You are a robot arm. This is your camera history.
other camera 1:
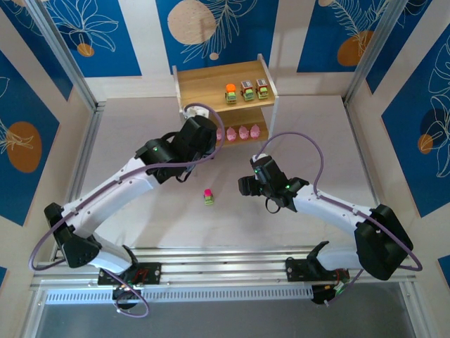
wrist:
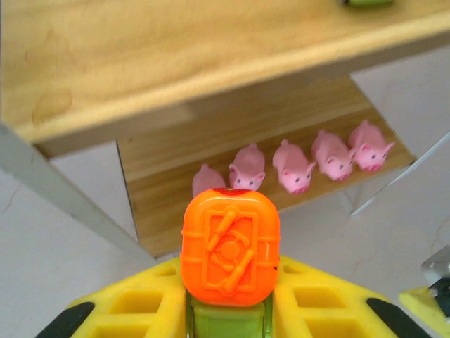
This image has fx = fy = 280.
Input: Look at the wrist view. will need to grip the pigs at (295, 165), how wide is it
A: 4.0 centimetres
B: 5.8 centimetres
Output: A
